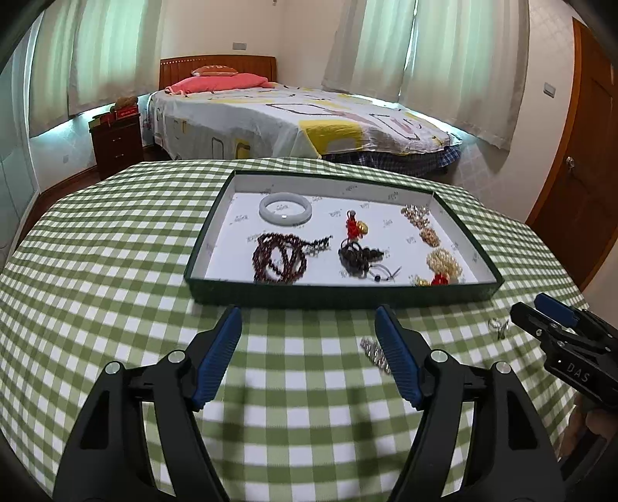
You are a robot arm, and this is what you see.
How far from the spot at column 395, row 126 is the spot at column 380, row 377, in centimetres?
Looks like 104.7 cm.
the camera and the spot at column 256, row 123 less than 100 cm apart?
yep
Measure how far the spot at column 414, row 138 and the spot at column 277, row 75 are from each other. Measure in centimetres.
They're about 224.0 cm apart.
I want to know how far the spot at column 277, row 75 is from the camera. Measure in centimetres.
Looks like 226.9 cm.
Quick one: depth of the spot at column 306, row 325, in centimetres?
Estimated at 18.9 cm.
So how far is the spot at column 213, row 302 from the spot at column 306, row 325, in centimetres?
Roughly 8.1 cm in a straight line.
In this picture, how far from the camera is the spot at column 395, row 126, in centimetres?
Estimated at 91.2 cm.
